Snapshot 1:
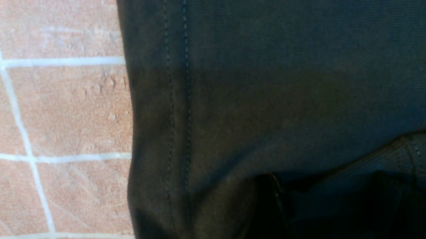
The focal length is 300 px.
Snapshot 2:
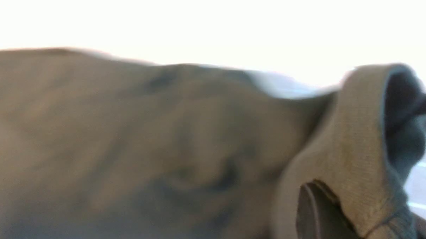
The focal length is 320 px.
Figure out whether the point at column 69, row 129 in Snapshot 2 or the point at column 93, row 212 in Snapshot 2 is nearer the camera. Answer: point at column 93, row 212 in Snapshot 2
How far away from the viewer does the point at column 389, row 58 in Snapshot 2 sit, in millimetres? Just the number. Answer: 291
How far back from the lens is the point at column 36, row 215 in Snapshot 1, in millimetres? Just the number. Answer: 136
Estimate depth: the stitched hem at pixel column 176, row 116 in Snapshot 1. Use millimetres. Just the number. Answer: 114
